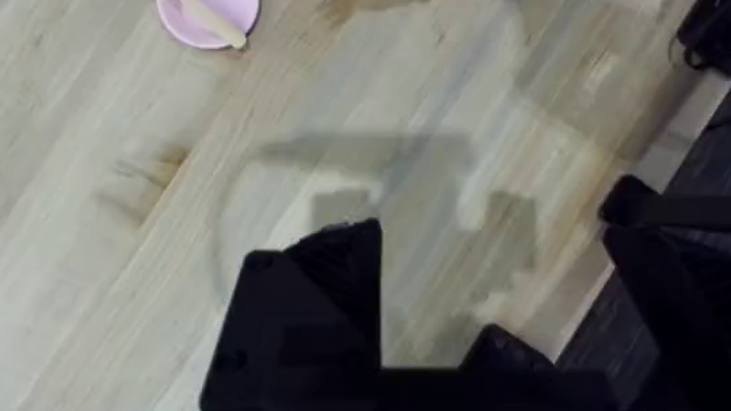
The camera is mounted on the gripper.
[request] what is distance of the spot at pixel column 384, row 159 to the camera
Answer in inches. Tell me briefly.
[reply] 16.5 in or so.
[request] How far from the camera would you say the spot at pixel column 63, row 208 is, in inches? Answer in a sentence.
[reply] It's roughly 16.1 in from the lens.
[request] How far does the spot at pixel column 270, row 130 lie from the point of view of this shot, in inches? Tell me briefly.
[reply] Estimated at 16.2 in.
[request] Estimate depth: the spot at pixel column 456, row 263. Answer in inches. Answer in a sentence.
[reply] It's about 16.7 in away.
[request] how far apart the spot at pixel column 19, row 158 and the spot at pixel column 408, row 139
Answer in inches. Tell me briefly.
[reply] approx 12.4 in
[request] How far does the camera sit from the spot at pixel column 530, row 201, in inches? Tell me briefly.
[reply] 16.7 in or so.
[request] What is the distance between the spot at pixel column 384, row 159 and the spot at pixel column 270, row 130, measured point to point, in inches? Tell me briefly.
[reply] Roughly 3.8 in.
